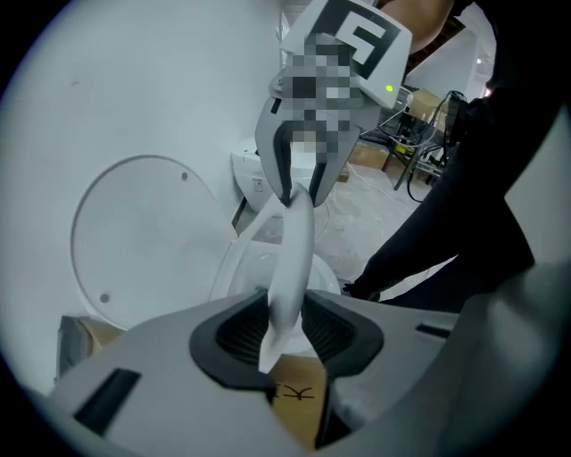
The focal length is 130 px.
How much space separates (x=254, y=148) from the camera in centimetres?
75.0

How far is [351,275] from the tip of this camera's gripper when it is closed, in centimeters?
85.9

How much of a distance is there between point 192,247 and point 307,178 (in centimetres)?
69.3

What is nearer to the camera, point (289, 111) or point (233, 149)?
point (289, 111)

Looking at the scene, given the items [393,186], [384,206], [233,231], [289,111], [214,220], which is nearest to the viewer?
[289,111]

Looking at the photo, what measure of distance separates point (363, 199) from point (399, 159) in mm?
791

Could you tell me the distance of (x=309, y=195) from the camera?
152 mm

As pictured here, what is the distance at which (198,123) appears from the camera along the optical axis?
1.544 feet

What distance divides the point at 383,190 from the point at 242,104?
164.8 cm

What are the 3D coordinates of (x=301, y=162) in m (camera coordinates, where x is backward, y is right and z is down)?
(-0.764, 0.097, -0.389)

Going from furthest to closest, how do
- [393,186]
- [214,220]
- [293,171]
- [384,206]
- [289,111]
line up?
[393,186]
[384,206]
[293,171]
[214,220]
[289,111]

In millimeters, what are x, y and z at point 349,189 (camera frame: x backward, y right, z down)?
(-1309, 675, -395)

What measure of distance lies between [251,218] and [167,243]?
0.851 meters

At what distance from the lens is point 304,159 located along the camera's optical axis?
797 mm

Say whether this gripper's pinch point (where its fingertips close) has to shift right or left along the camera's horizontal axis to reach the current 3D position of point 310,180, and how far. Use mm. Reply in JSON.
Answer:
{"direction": "right", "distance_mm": 144}

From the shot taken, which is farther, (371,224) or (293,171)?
(371,224)

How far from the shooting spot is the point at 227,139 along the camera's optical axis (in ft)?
2.431

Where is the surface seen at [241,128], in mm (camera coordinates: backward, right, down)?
(-865, -334, -758)

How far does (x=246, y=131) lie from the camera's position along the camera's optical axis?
37.32 inches

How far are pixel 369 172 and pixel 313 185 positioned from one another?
191.4cm

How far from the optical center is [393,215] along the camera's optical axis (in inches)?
43.89

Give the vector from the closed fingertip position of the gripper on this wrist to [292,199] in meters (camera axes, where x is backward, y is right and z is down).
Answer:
(-0.048, 0.000, -0.086)

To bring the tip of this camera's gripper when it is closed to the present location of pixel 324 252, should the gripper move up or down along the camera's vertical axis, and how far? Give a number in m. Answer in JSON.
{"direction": "down", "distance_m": 0.120}

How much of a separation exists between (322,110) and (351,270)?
3.019 feet

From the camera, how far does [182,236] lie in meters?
0.280

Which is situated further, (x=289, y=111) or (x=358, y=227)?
(x=358, y=227)

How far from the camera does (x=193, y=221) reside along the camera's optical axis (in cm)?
30.8
